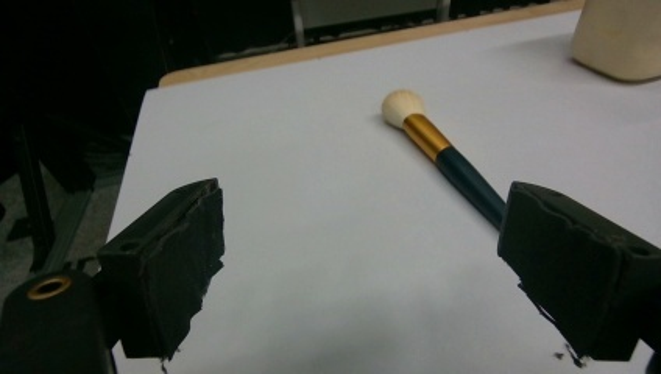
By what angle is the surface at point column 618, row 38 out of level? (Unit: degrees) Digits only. 87
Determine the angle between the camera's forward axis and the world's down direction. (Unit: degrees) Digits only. 47
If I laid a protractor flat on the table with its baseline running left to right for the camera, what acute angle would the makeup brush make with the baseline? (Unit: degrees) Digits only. 66
